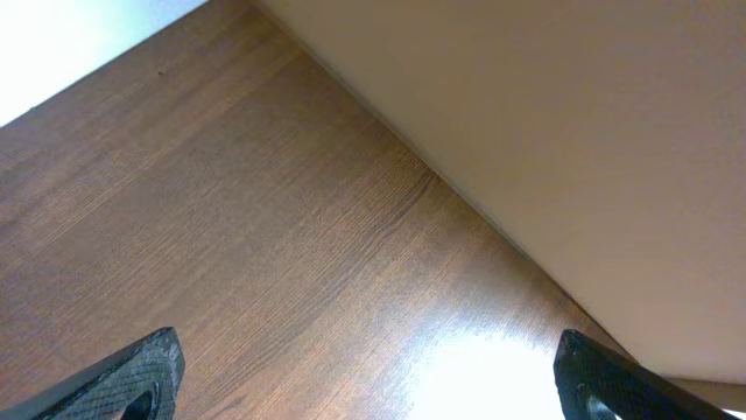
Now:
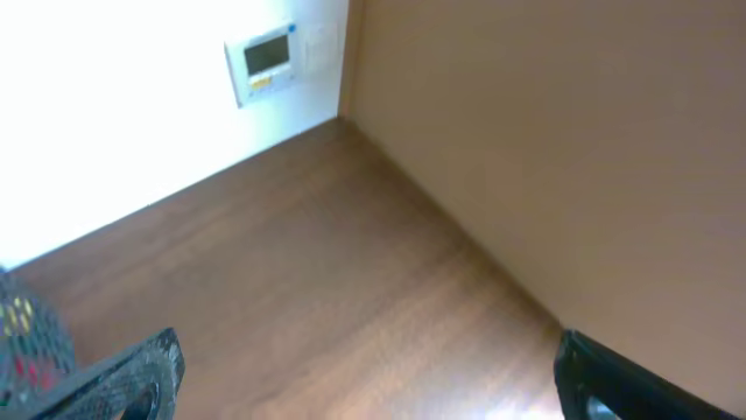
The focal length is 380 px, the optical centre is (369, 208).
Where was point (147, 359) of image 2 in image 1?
on the gripper
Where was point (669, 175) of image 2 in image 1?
out of view
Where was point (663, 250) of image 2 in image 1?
[737, 231]
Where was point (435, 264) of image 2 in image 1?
[393, 216]
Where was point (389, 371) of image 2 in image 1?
[346, 373]
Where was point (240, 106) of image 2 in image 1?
out of view
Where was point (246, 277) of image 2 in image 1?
[122, 275]
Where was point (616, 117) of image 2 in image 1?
out of view
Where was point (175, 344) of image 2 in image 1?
on the gripper
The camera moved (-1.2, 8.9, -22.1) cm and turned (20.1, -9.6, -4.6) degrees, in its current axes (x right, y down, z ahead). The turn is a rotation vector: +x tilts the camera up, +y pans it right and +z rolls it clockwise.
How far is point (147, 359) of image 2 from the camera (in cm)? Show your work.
In image 1: it moves with the camera, so can't triangulate
Estimated depth ~ 8.1 cm
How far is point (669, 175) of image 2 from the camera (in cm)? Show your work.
In image 1: out of view, so can't triangulate
Estimated depth ~ 40.0 cm
